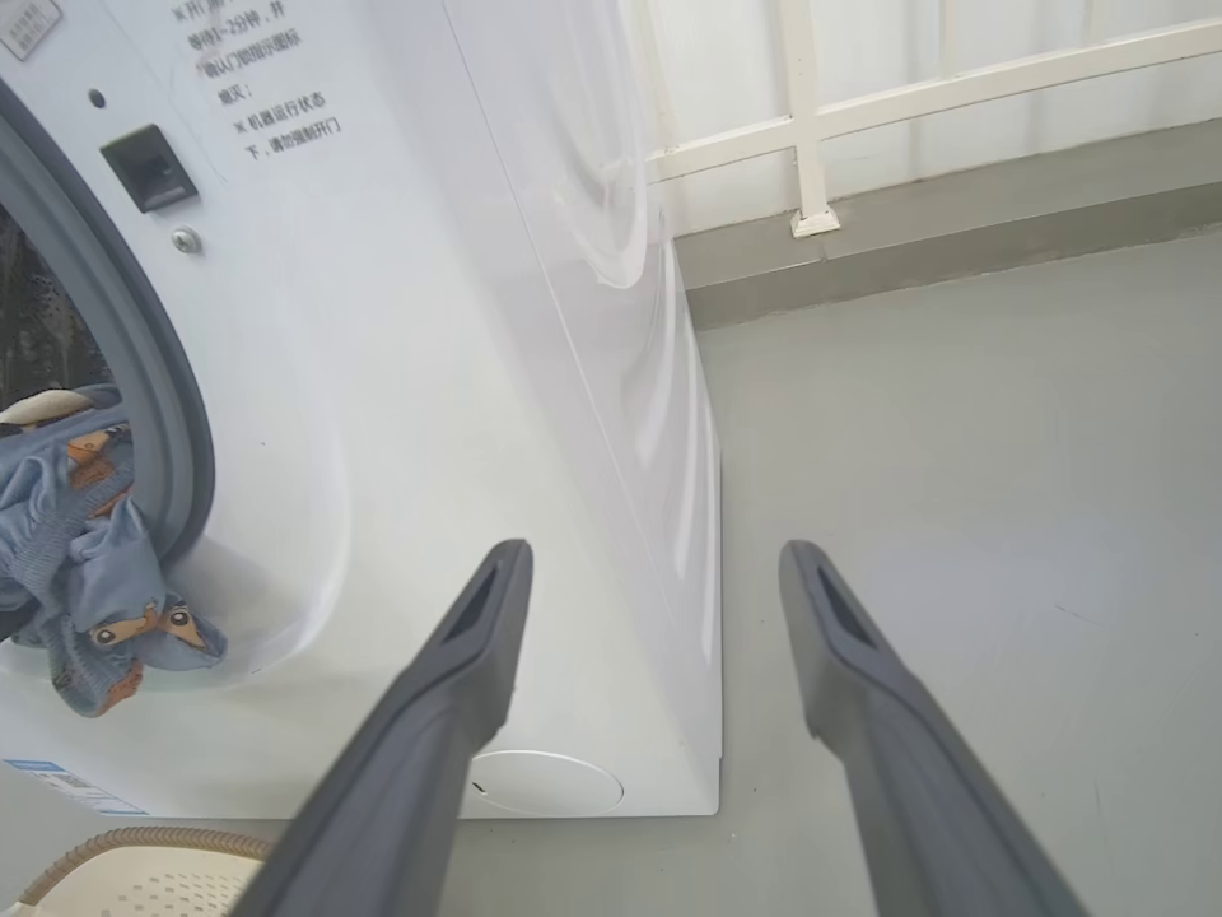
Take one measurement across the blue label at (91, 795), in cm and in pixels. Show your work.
Actual span ≈ 10.0 cm
Edge pixels: (22, 759), (131, 817)
Span in pixels = sqrt((131 - 22)^2 + (817 - 759)^2) = 123 px
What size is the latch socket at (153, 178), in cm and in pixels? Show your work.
Actual span ≈ 2.2 cm
Edge pixels: (127, 135), (170, 205)
Span in pixels = sqrt((170 - 127)^2 + (205 - 135)^2) = 82 px
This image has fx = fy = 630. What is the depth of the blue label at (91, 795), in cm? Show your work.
Depth = focal length * actual span / span in pixels = 630 * 10.0 / 123 = 51.2 cm
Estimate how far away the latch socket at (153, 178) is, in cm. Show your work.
Depth = focal length * actual span / span in pixels = 630 * 2.2 / 82 = 16.9 cm
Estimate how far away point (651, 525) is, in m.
0.33
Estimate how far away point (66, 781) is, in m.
0.49
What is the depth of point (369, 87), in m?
0.15
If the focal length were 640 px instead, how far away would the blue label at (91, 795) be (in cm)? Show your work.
Depth = focal length * actual span / span in pixels = 640 * 10.0 / 123 = 52.0 cm
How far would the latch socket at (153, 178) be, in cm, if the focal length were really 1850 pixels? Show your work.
Depth = focal length * actual span / span in pixels = 1850 * 2.2 / 82 = 49.6 cm
